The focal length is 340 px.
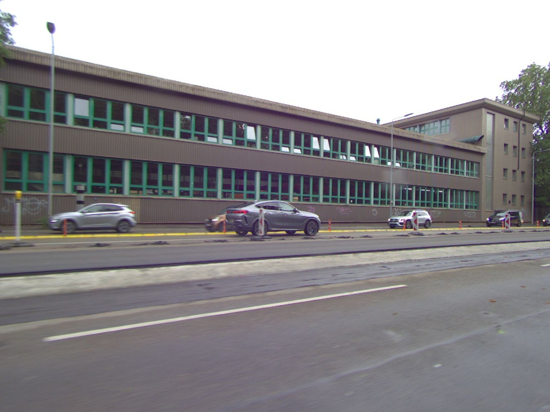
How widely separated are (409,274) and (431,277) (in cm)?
42

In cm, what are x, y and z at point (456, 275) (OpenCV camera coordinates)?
(396, 146, 762)

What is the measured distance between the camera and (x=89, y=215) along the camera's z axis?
670 inches

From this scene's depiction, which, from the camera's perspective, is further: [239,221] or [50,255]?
[239,221]

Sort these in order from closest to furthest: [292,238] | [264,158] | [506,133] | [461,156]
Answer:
[292,238], [264,158], [461,156], [506,133]

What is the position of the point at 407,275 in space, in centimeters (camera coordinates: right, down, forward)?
(278, 142, 729)

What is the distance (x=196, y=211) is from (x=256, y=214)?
41.6 feet

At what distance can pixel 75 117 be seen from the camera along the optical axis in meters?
22.6

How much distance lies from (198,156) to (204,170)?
1.15m

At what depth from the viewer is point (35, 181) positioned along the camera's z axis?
21010 millimetres

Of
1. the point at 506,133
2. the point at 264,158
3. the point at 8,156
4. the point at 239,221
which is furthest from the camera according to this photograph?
the point at 506,133

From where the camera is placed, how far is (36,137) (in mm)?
20905

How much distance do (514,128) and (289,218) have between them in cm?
5491

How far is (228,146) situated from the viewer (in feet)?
92.5

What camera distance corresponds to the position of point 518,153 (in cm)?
5644

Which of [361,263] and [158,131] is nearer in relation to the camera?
[361,263]

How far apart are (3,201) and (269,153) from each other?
19.5 meters

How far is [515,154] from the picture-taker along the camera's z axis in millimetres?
55576

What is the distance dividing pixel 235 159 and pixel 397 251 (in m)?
19.5

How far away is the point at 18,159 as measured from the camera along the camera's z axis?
73.4 ft

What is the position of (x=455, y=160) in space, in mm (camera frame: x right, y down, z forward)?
(26859, -6504, 52031)

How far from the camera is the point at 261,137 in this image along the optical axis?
30.0 metres

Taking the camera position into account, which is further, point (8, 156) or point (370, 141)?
point (370, 141)
